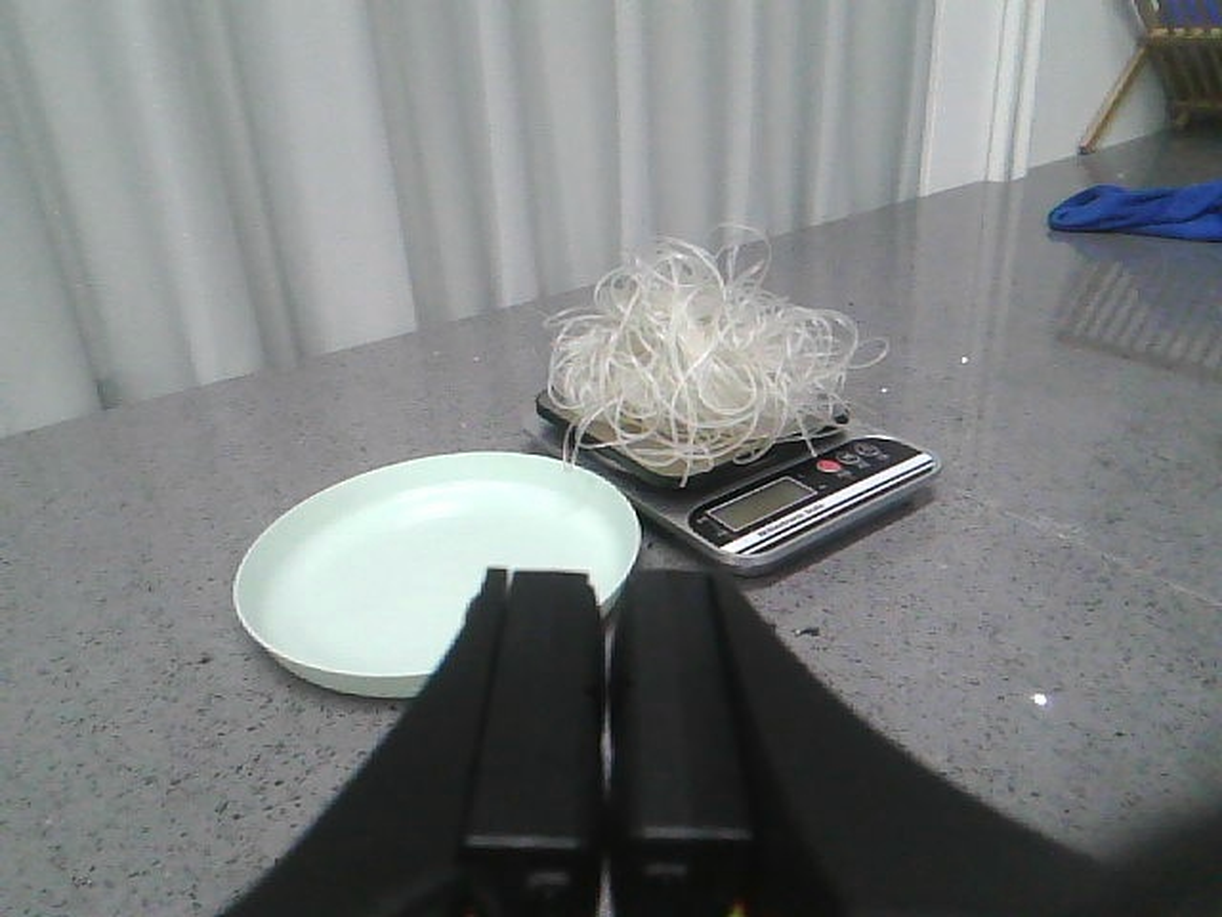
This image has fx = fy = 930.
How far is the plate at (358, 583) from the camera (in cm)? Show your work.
Real size ≈ 17.7 cm
Edges: (257, 641), (609, 484)
Size in the image = √((609 - 257)² + (641 - 484)²) = 385 px
Depth = focal length · real size / size in the image = 930 · 17.7 / 385 = 42.8 cm
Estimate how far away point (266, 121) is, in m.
0.717
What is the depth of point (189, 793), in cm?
33.6
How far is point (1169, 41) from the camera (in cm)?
126.3
